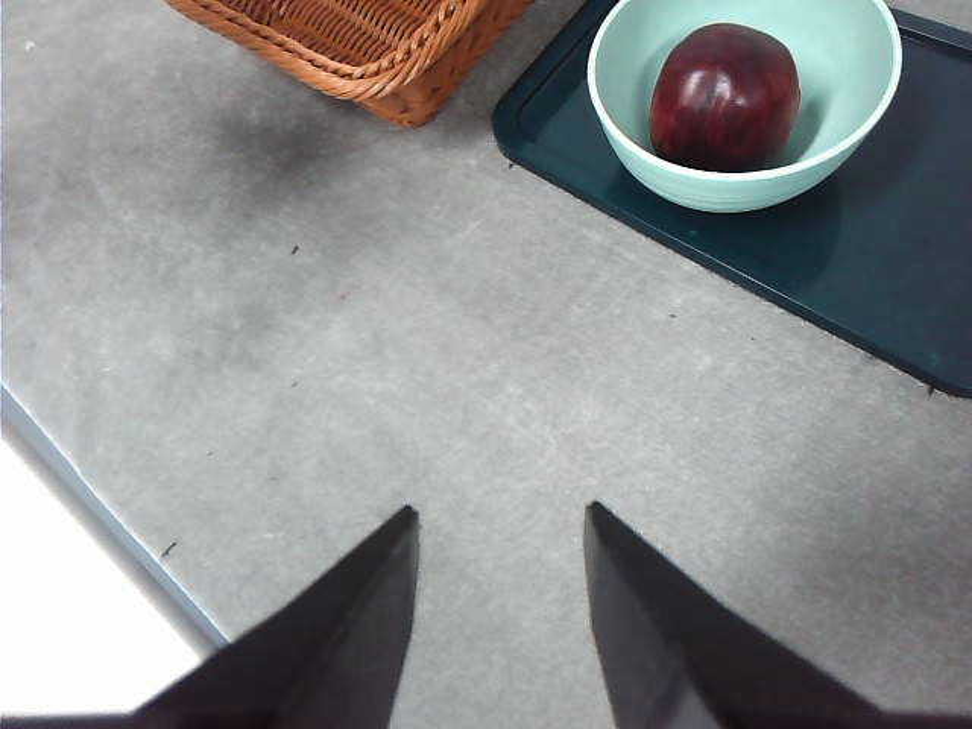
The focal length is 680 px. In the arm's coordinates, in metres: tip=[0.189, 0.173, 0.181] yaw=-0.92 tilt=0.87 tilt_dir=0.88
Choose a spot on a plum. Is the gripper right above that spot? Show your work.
Plum: pixel (725, 94)
Going straight down, the gripper lands at: (606, 622)
Offset right in the picture ≈ 0.066 m
Offset up in the picture ≈ 0.190 m
Picture right, in the arm's axes = (cos(yaw), sin(yaw)) = (cos(-0.92), sin(-0.92)) = (0.606, -0.796)
Picture up, in the arm's axes = (-sin(yaw), cos(yaw)) = (0.796, 0.606)
Move = offset right · picture right + offset up · picture up = 0.066 · (0.606, -0.796) + 0.190 · (0.796, 0.606) = (0.191, 0.063) m
Goal = tip + move = (0.189, 0.173) + (0.191, 0.063) = (0.380, 0.236) m
Length of the move = √(0.191² + 0.063²) = 0.201 m
Lined up (within 0.02 m)? 0.201 ≥ 0.02, so no
